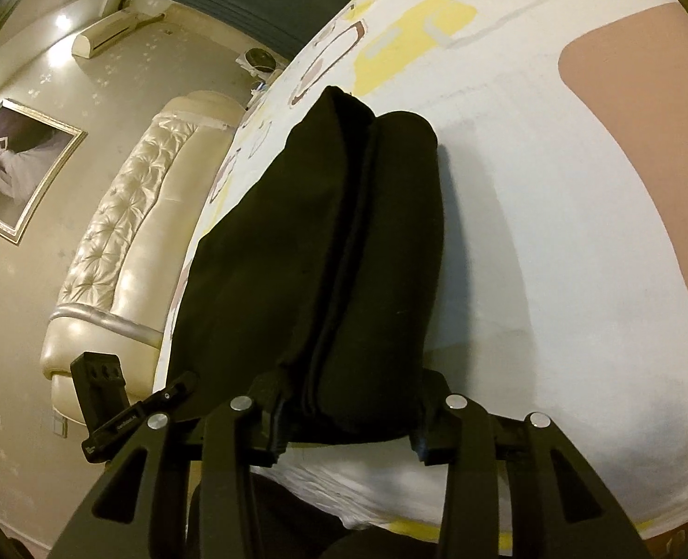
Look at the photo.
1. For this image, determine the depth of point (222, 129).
Around 143.3 centimeters
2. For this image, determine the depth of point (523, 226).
Around 9.6 centimeters
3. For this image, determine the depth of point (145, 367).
Around 83.7 centimeters
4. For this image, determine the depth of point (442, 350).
Around 11.0 centimeters
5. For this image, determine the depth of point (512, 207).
Around 10.2 centimeters
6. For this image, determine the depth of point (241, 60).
Around 191.6 centimeters
